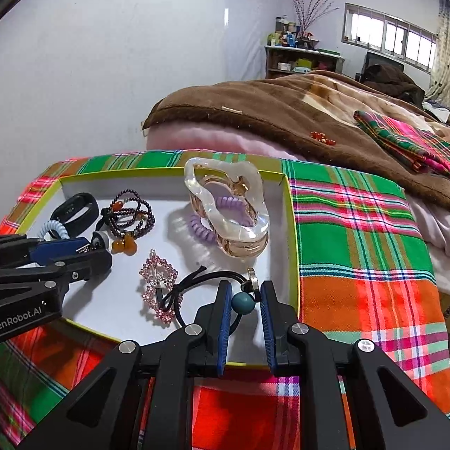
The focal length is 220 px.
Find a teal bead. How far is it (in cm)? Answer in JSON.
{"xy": [242, 302], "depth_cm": 11.4}
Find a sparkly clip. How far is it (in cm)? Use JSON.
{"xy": [240, 240], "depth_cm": 12.6}
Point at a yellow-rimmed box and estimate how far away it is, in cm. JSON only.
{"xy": [107, 306], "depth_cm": 13.0}
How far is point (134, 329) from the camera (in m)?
0.12
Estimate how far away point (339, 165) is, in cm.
31.9
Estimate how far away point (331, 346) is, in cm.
6.7
